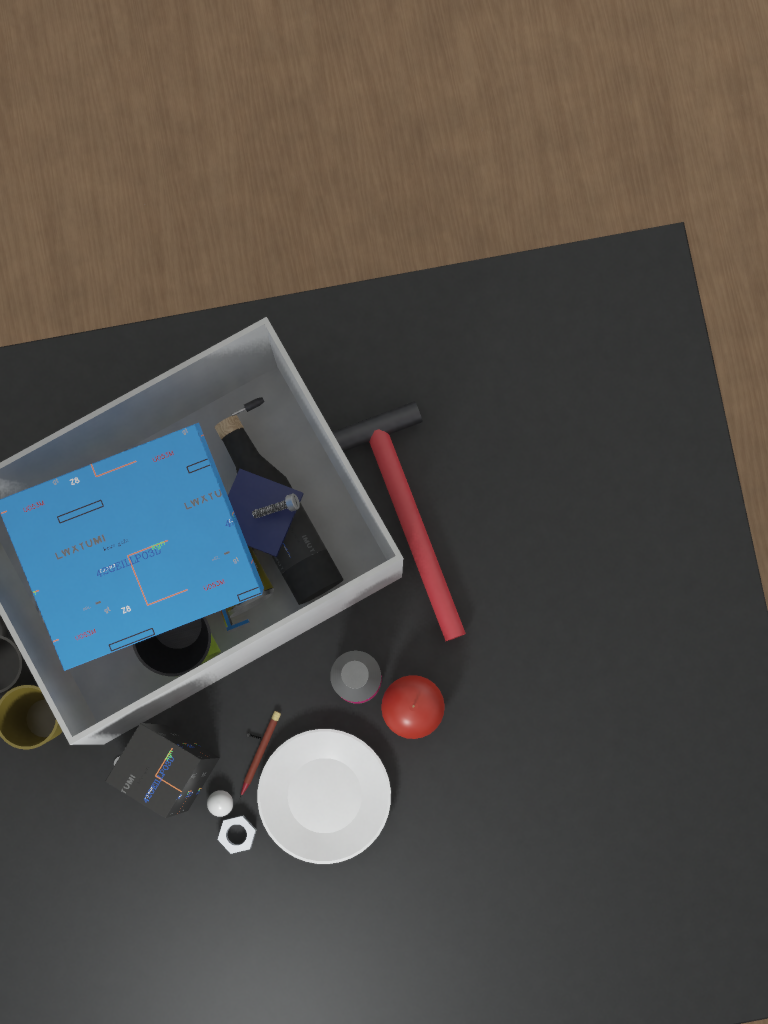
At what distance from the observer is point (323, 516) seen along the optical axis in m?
2.098

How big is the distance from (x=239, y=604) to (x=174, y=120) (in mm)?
1336

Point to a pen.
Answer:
(260, 751)

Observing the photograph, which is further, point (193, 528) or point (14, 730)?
point (14, 730)

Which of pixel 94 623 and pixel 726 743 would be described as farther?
pixel 726 743

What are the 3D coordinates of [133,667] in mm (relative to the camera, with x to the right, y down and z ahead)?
(-294, 182, 2076)

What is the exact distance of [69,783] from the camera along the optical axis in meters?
2.061

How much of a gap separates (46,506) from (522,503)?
0.573m

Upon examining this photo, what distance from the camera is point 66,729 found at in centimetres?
185.1

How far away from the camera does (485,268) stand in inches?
84.23

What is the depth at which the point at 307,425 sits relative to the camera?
6.930 ft

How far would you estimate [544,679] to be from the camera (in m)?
2.075

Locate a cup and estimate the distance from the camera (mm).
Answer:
(27, 718), 2067 mm

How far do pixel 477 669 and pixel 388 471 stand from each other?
25.5 centimetres

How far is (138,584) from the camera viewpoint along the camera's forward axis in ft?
6.133

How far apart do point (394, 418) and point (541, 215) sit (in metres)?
1.080

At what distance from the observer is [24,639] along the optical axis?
189.0 cm

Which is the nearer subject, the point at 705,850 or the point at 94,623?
the point at 94,623

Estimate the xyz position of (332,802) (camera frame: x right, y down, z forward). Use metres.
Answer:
(-0.060, 0.337, 2.054)
